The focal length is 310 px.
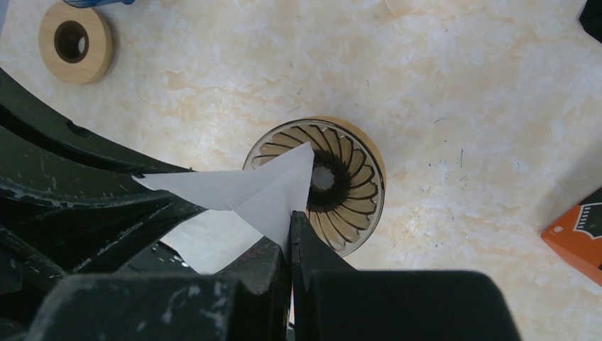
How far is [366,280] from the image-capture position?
3.3 centimetres

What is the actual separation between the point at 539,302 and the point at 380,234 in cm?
21.9

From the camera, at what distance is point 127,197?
11.7 cm

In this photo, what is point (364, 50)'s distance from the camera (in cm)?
39.6

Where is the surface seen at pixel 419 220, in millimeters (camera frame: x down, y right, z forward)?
(64, 158, 410)

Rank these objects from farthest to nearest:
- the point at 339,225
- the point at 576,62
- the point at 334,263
the point at 576,62
the point at 339,225
the point at 334,263

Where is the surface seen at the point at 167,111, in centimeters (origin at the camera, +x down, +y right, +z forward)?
(-9.2, -20.4, 46.4)

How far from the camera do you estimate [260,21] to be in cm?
41.8

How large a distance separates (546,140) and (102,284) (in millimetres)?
465

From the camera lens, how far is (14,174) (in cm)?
8.0

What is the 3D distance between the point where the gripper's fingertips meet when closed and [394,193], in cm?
29.3

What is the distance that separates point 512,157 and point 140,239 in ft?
1.354

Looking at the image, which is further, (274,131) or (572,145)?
(572,145)

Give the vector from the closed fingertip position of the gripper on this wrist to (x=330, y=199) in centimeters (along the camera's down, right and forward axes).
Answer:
(0.4, 3.1, 13.7)

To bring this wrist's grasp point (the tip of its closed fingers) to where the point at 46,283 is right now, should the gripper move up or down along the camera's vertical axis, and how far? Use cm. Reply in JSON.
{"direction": "down", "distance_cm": 2.2}

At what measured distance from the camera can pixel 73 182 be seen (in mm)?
99

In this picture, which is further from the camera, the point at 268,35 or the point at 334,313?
the point at 268,35

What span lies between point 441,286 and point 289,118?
0.406 meters

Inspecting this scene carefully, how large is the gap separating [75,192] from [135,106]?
0.433 m

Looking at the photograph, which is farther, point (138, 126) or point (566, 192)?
point (138, 126)

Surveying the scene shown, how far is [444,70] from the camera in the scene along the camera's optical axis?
0.380m

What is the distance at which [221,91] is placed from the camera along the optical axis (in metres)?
0.443

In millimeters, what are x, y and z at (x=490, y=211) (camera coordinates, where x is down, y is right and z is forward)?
(50, 243, 390)

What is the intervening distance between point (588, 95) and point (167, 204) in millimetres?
460

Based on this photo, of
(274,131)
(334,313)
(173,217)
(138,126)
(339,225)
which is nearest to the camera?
(334,313)

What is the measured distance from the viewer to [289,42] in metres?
0.414

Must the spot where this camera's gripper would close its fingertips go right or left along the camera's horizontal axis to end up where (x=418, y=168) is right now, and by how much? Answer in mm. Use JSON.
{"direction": "right", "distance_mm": 158}
